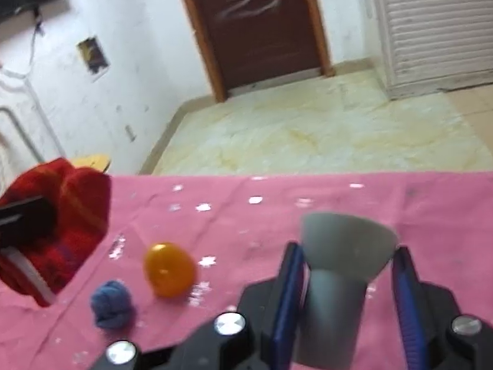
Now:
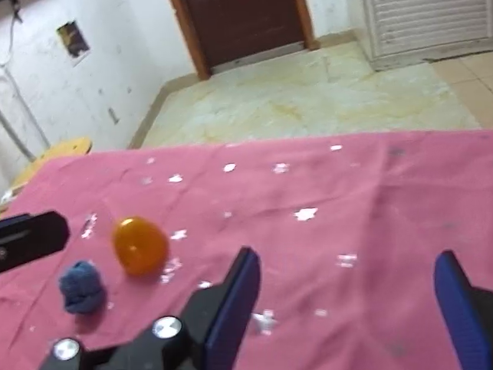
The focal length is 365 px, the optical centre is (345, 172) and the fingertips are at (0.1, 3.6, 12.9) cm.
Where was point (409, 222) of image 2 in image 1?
[423, 258]
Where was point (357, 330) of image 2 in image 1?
[374, 355]
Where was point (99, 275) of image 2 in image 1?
[130, 294]
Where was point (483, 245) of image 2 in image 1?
[489, 280]
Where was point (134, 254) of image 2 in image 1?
[164, 277]
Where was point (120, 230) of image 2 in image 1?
[151, 254]
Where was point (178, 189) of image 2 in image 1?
[206, 218]
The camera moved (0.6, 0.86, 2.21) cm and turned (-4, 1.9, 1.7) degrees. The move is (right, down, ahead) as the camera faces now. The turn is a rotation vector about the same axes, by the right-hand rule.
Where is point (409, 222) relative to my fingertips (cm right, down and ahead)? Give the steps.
In image 1: (423, 258)
Lens distortion: small
Without the rotation = (423, 258) rotated by (4, -1.9, -1.7) degrees = (412, 229)
Parallax in y = 229 − 222 = 7 px, too small to triangulate
Estimated depth ≈ 21.1 cm
Right of the camera = (x − centre x) × depth ÷ focal length = (409 − 345) × 21.1 ÷ 365 = 3.7 cm
Down from the camera = (y − centre y) × depth ÷ focal length = (222 − 172) × 21.1 ÷ 365 = 2.9 cm
Offset = (right, down, depth) − fingertips = (3.7, 2.9, 21.1) − (0.1, 3.6, 12.9) = (3.6, -0.7, 8.2) cm
If I closed now, would that point be between the fingertips? no
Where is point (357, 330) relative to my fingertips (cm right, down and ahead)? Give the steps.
In image 1: (374, 355)
Lens distortion: too large to triangulate
Estimated depth ≈ 16.5 cm
Right of the camera ≈ 0.5 cm
Down from the camera ≈ 7.7 cm
Offset = (right, down, depth) − fingertips = (0.5, 7.7, 16.5) − (0.1, 3.6, 12.9) = (0.4, 4.1, 3.6) cm
If I closed now, would that point be between the fingertips? no
